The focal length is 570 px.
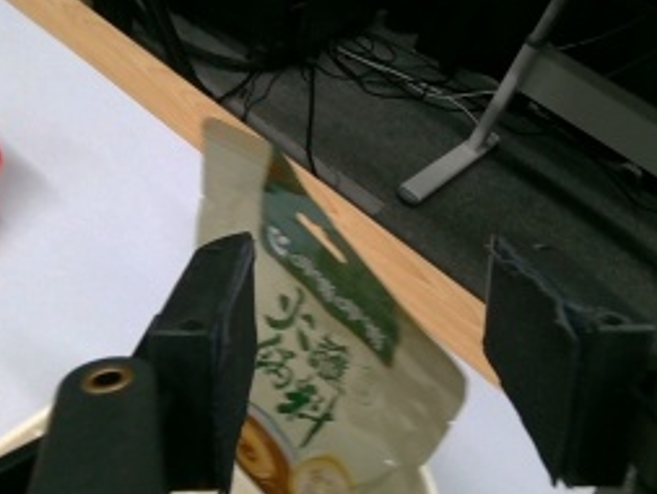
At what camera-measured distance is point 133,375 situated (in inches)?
2.62

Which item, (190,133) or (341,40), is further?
(341,40)

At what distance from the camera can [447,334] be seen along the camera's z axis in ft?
1.31

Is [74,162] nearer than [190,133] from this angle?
Yes

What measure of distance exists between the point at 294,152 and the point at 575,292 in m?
1.50

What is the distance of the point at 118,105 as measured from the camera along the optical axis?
1.455 feet

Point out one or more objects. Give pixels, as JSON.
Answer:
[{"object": "pouch", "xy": [333, 354]}]

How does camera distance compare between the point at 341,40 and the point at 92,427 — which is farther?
the point at 341,40

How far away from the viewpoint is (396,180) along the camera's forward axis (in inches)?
62.68

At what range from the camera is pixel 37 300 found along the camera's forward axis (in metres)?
0.32

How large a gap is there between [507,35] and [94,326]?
1.92 meters

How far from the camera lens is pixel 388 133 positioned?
1.72 m

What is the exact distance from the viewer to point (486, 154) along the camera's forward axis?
1.80m

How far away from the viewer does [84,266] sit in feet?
1.12

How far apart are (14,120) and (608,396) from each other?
43.5cm

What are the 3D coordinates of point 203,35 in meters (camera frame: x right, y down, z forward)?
(-0.399, -0.679, 1.790)

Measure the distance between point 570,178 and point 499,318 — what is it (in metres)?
1.93

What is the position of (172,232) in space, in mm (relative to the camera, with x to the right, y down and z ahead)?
(-104, -10, 377)
